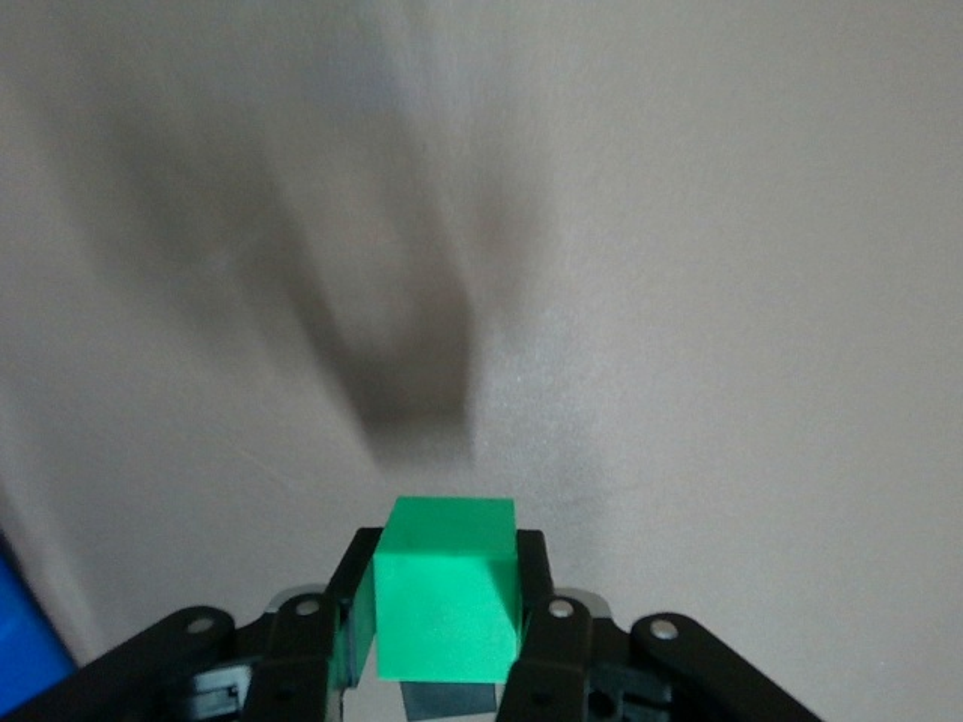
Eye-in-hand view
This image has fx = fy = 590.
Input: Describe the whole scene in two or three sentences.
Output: A black two-fingered gripper holds a green cube over a plain, light grey surface. A blurry shadow falls across the surface above the cube in the image. Part of something bright blue shows at the lower left edge.
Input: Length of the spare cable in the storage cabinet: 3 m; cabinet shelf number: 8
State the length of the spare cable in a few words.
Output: 3 m
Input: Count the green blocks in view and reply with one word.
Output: One
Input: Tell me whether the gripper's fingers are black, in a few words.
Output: Yes, they are black.
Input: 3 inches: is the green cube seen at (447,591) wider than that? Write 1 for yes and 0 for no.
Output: 0
